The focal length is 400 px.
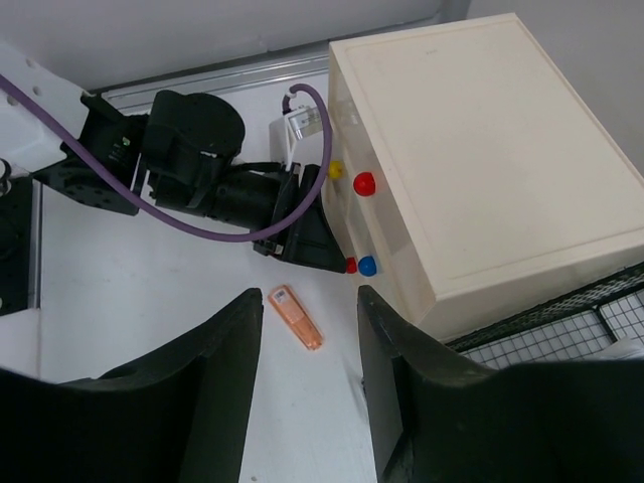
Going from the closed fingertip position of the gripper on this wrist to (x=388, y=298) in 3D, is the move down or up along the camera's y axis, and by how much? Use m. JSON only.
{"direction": "down", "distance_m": 0.027}

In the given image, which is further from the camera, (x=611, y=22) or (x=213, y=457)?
(x=611, y=22)

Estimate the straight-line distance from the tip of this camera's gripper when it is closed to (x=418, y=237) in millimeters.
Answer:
117

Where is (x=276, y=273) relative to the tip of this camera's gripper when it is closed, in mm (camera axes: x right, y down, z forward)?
(-54, 16, 342)

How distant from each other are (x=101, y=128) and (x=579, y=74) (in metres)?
0.567

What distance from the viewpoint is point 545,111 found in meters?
0.292

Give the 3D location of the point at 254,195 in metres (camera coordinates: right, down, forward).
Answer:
(-0.066, -0.046, 0.375)

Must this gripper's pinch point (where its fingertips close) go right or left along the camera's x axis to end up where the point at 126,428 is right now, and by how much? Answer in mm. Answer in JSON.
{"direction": "left", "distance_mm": 20}

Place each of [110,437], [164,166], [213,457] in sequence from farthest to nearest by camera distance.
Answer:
1. [164,166]
2. [213,457]
3. [110,437]

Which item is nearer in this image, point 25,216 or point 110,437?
point 110,437

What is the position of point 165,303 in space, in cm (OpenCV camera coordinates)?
(-18.9, 7.0, 47.2)

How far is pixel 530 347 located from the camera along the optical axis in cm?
45.3

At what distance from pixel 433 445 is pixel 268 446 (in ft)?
1.315

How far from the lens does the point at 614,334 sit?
1.510ft

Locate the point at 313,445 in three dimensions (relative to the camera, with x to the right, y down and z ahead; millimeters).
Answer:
(-11, 207, 408)

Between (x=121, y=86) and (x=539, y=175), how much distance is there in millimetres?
699

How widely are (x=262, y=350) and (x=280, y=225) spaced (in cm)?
16.3

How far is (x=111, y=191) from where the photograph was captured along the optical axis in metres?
0.322

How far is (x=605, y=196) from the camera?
259 millimetres

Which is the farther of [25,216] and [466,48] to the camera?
[25,216]

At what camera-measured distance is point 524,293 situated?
27.7 cm

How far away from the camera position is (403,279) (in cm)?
28.5

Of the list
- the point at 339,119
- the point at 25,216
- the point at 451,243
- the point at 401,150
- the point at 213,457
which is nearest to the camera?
the point at 213,457

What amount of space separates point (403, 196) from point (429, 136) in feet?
0.184

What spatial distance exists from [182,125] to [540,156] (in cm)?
25.6

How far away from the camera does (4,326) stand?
45.5 cm

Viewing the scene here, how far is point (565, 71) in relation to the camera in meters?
0.537
